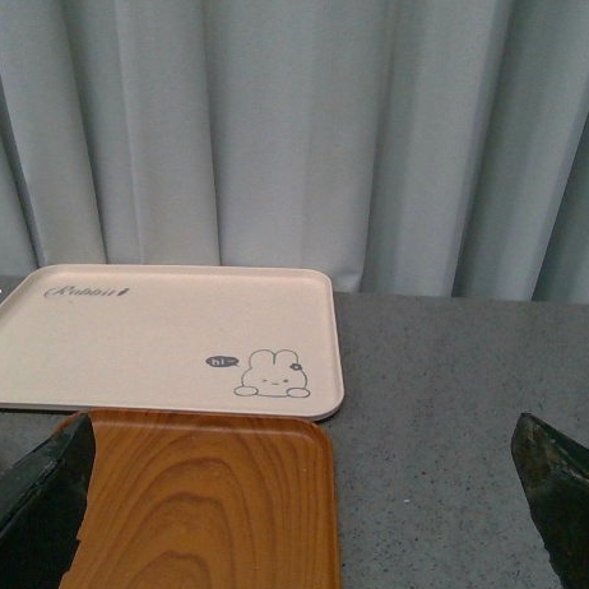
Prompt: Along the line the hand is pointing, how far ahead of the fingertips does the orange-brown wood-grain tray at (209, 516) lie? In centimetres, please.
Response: 15.4

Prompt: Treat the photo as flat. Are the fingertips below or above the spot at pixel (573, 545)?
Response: above

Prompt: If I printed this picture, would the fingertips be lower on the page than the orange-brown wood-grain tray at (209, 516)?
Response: no

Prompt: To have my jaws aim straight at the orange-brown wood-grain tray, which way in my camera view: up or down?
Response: down

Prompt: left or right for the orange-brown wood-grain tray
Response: left

